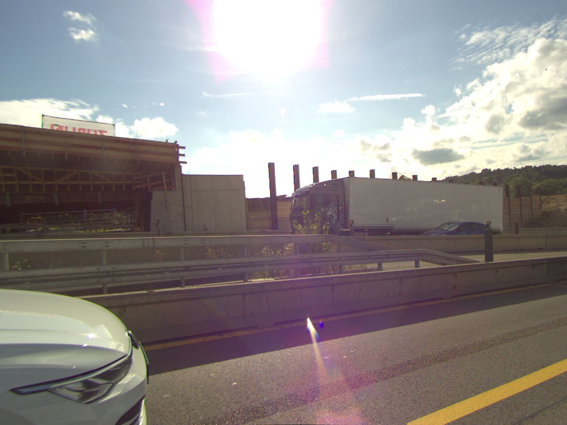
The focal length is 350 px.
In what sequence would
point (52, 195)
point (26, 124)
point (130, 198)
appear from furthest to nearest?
point (130, 198)
point (52, 195)
point (26, 124)

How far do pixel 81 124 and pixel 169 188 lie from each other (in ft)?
19.5

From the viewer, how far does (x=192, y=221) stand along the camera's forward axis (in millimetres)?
24144

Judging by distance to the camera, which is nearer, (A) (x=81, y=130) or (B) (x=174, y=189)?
(A) (x=81, y=130)

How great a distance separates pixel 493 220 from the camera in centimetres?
2550

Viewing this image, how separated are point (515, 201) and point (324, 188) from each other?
38.9m

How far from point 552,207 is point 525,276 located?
48.6 metres

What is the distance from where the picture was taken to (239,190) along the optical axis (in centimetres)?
2601

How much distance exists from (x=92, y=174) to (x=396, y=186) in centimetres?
2053

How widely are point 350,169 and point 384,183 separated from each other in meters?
9.04

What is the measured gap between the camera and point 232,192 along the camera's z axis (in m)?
25.8

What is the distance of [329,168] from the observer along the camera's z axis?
97.7 ft

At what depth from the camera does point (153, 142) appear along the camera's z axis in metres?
22.0

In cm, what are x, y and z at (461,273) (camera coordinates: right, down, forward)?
(374, 122, 714)

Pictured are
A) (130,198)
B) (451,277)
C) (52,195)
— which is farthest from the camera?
(130,198)

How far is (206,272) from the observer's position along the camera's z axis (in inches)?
263

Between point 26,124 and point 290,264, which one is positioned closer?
point 290,264

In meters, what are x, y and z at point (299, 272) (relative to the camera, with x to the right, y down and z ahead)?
(0.47, 1.62, 9.76)

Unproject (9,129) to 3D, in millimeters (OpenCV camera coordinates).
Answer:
(-13961, -4082, 18462)

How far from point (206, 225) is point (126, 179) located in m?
5.89

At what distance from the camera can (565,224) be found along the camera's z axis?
42.6m

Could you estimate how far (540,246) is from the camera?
18.5m

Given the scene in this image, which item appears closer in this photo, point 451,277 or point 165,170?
point 451,277
